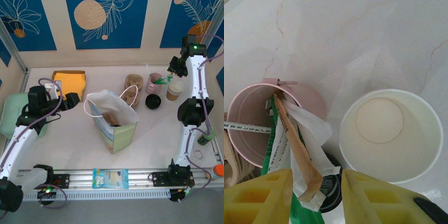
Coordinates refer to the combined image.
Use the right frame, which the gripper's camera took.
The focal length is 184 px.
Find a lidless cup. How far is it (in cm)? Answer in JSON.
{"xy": [390, 135], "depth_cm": 24.4}
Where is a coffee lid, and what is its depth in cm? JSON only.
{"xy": [331, 187], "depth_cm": 27.9}
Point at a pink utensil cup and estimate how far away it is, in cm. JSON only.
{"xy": [249, 112], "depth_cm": 23.5}
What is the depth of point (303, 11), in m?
0.284
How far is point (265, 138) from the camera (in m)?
0.251
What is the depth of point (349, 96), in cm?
28.2
